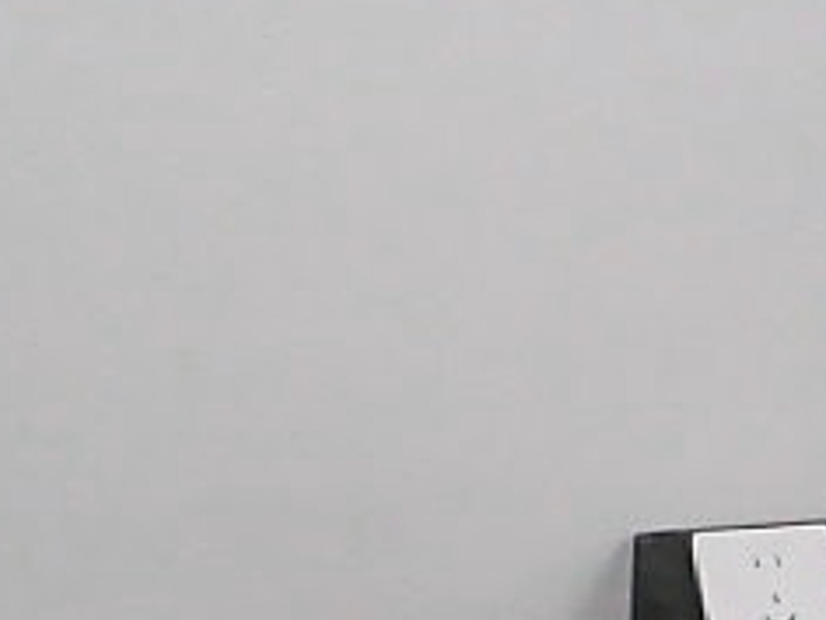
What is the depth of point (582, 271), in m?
0.96
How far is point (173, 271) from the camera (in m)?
0.92
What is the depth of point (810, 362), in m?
1.00
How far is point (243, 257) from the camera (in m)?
0.92
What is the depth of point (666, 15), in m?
0.91
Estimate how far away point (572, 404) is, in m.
0.99
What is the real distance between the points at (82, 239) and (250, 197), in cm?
9.0
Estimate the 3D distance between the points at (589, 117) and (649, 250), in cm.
8.3
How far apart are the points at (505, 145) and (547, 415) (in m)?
0.16
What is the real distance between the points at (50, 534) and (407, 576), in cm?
20.4
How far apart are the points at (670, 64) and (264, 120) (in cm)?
21.6
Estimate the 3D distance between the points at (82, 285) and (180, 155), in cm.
8.8
